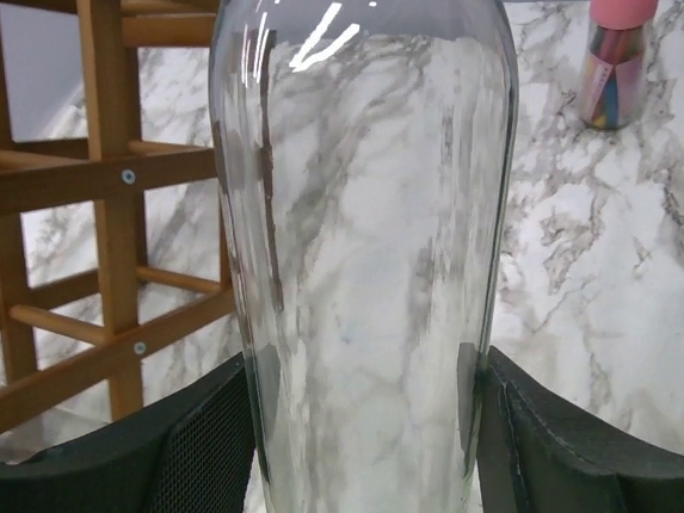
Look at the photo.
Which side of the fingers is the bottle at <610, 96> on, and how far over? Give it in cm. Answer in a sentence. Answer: The lateral shift required before the jaws line up with the bottle at <610, 96> is 17.5 cm to the right.
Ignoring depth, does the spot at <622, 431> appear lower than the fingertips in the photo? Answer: Yes.
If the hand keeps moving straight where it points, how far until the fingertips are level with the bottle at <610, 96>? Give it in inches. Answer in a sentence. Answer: The axial distance from the jaws to the bottle at <610, 96> is 11.1 in.
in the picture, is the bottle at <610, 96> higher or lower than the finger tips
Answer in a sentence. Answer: The bottle at <610, 96> is higher in the picture.
